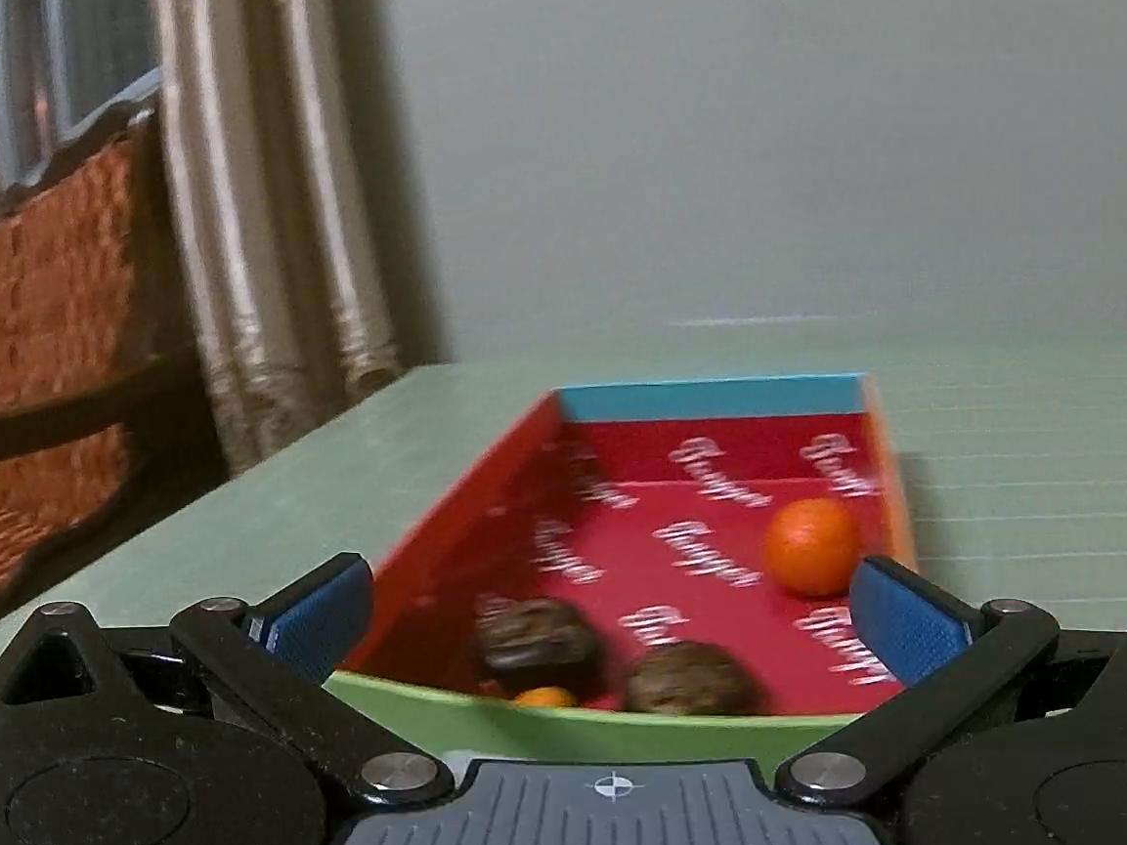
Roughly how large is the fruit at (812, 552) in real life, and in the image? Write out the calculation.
Real size ≈ 4.0 cm
Opposite edges: (812, 498), (812, 597)
Size in the image = 597 − 498 = 99 px
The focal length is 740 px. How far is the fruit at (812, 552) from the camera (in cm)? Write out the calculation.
Distance from the camera = focal length × real size ÷ size in the image = 740 × 4.0 ÷ 99 = 29.9 cm
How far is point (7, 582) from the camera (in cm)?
58.5
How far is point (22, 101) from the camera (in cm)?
141.6
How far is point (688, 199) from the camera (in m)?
0.657
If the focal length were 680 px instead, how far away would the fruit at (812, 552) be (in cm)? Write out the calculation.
Distance from the camera = focal length × real size ÷ size in the image = 680 × 4.0 ÷ 99 = 27.5 cm
